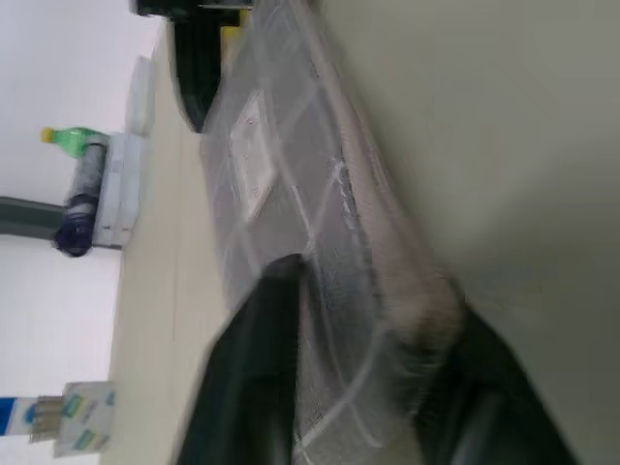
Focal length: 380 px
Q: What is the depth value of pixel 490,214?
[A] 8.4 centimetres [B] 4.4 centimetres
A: A
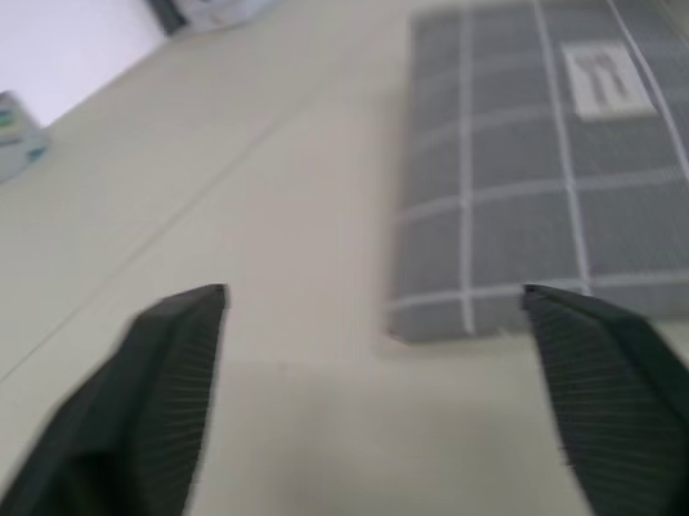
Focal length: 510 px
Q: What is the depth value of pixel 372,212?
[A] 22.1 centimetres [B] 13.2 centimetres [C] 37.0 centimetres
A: A
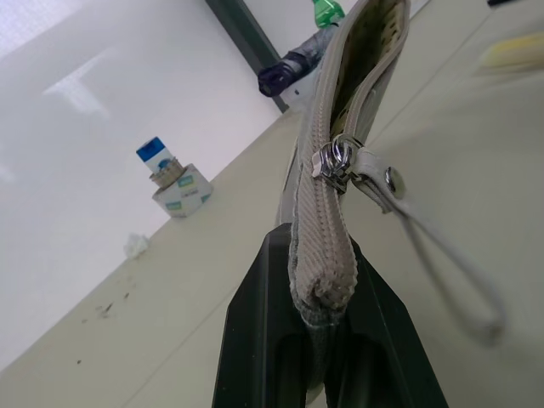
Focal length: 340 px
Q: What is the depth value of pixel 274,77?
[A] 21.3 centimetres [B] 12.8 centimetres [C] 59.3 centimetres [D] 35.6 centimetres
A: C
